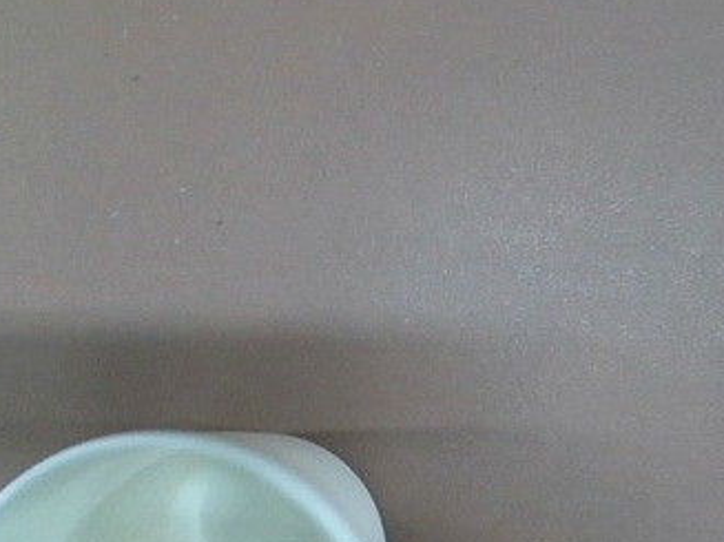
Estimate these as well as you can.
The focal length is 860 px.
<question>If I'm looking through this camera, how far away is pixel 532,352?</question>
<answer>21.1 cm</answer>
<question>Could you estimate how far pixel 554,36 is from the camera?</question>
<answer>21.6 cm</answer>
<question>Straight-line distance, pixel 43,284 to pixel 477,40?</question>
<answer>12.4 cm</answer>
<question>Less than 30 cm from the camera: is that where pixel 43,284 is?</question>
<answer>yes</answer>
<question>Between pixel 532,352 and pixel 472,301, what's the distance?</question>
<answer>2.0 cm</answer>
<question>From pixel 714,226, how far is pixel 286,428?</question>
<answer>11.8 cm</answer>
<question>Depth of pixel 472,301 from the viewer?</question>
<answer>21.2 cm</answer>
